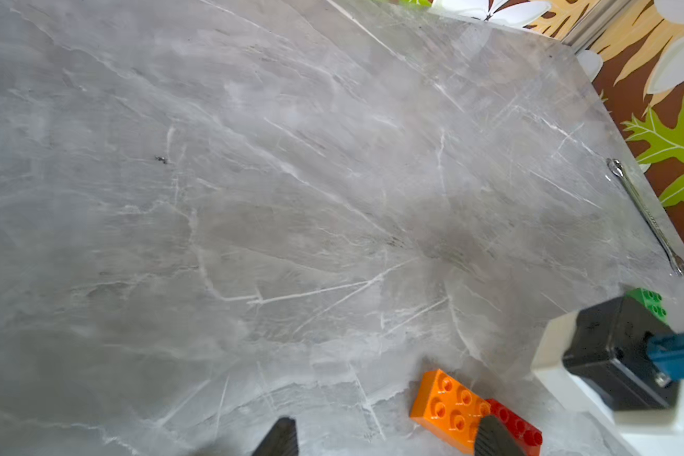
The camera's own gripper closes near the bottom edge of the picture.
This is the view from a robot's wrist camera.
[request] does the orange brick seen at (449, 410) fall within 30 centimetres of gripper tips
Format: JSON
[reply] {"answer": true}
